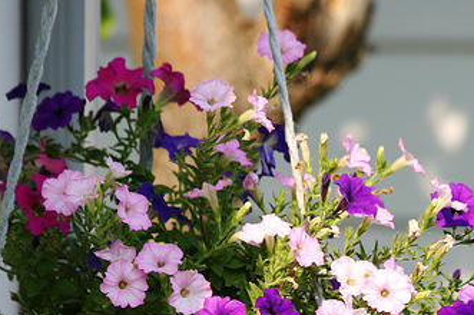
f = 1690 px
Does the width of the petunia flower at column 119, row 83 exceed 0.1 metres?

no

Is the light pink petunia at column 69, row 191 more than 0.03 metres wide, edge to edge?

yes

